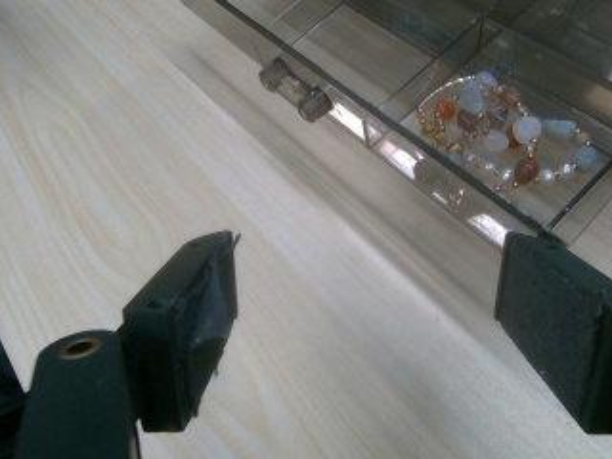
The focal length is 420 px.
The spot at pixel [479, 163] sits 0.144 m from the camera.
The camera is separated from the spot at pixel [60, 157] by 0.224 m.
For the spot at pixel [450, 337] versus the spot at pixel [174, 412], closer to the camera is the spot at pixel [174, 412].
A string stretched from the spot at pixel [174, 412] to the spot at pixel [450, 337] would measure 0.112 m.
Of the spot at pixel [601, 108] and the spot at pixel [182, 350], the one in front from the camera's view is the spot at pixel [182, 350].
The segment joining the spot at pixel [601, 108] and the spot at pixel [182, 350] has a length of 0.218 m.
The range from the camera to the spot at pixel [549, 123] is 0.144 m.
